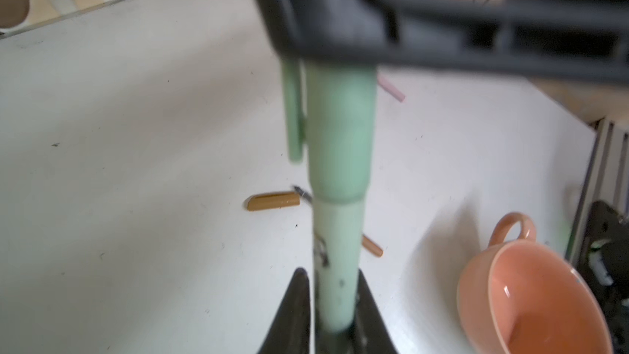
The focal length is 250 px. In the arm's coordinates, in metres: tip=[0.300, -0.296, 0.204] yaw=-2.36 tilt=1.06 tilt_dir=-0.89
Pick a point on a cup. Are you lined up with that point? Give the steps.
Cup: pixel (529, 309)
Going straight down, the gripper lands at: (327, 284)
Offset right in the image ~ 0.258 m
Offset up in the image ~ -0.005 m
Image right, in the arm's axes = (cos(yaw), sin(yaw)) = (cos(-2.36), sin(-2.36)) = (-0.710, -0.704)
Image up, in the arm's axes = (-sin(yaw), cos(yaw)) = (0.704, -0.710)
Move = offset right * image right + offset up * image up = 0.258 * (-0.710, -0.704) + (-0.005) * (0.704, -0.710) = (-0.187, -0.178) m
New position = tip + move = (0.300, -0.296) + (-0.187, -0.178) = (0.113, -0.474) m
Length of the move = sqrt((-0.187)**2 + (-0.178)**2) = 0.258 m
Lined up (within 0.02 m)? 0.258 >= 0.02, so no
